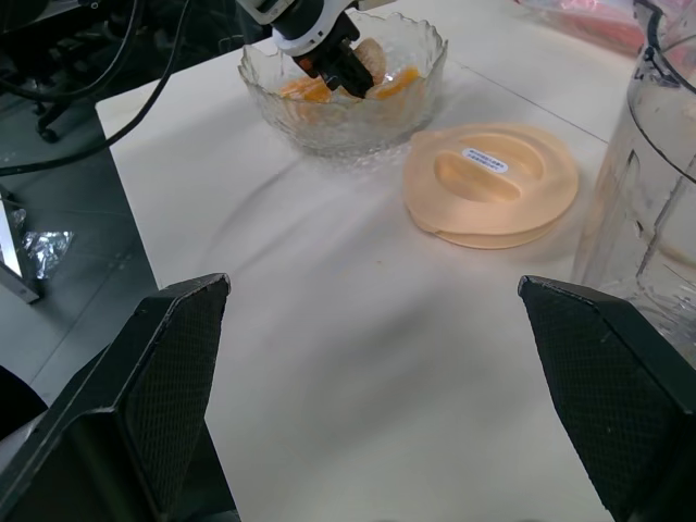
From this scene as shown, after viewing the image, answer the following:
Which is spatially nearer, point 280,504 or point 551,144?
point 280,504

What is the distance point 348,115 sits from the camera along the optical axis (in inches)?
13.55

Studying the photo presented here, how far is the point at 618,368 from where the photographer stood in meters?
0.067

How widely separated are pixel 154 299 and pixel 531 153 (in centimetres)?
33.3

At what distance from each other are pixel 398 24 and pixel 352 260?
9.76 inches

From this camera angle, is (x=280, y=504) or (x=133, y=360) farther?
(x=280, y=504)

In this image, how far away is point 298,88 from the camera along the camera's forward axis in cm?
42.1

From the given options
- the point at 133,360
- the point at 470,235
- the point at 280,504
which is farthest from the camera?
the point at 470,235

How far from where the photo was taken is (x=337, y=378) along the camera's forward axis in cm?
25.7

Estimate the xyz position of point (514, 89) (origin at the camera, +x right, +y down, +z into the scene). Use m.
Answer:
(0.175, -0.173, 0.431)

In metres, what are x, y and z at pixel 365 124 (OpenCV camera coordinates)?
(0.020, -0.114, 0.358)

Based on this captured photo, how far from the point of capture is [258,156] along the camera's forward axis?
0.415m

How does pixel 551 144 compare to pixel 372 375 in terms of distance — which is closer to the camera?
pixel 372 375

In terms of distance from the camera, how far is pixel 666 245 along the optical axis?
0.134 m

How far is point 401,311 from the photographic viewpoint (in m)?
0.281

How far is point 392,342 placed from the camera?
0.268 metres

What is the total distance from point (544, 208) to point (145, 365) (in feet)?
1.018

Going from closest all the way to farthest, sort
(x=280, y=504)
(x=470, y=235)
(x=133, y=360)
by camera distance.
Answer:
(x=133, y=360)
(x=280, y=504)
(x=470, y=235)

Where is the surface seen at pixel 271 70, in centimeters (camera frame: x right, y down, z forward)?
(-7.0, -18.9, 42.3)

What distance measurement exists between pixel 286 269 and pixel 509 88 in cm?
30.1

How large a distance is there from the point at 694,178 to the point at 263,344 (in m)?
0.235

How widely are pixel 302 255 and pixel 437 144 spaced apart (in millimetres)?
146

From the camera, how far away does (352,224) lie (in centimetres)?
34.1
